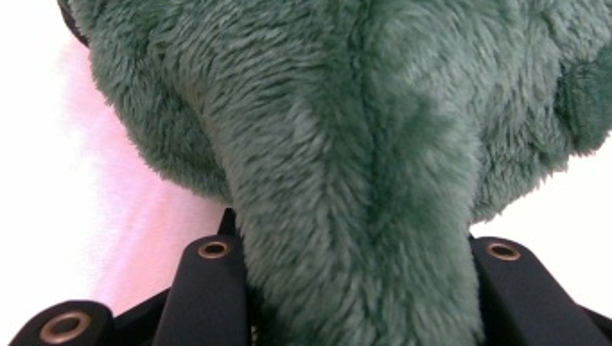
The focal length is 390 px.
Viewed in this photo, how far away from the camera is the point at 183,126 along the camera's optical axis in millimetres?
79

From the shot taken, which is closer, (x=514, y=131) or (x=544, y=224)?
(x=514, y=131)

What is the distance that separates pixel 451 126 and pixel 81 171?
0.128m

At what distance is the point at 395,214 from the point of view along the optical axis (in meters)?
0.064

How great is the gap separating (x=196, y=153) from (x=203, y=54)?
0.073ft

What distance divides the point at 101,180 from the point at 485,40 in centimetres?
12.9

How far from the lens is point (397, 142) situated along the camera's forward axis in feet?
0.211

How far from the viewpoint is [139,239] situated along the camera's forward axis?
0.135 metres

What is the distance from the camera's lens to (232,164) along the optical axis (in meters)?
0.071

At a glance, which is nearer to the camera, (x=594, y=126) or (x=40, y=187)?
(x=594, y=126)

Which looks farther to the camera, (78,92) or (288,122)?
(78,92)

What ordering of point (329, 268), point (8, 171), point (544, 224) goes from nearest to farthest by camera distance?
point (329, 268), point (8, 171), point (544, 224)

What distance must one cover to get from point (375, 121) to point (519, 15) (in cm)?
3.5

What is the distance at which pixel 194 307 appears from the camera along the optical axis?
0.206 feet

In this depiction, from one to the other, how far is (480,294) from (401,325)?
0.019 metres

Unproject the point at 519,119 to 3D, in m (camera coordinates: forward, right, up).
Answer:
(0.079, 0.043, 0.011)

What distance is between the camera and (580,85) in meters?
0.079

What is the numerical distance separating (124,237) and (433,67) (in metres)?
0.116

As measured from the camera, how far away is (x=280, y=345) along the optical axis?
0.066 metres

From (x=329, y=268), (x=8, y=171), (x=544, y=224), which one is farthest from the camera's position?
(x=544, y=224)

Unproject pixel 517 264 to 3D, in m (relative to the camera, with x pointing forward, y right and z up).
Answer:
(0.073, 0.039, -0.017)

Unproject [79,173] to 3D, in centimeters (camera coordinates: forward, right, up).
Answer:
(13.8, -8.2, 0.0)

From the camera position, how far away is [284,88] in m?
0.066
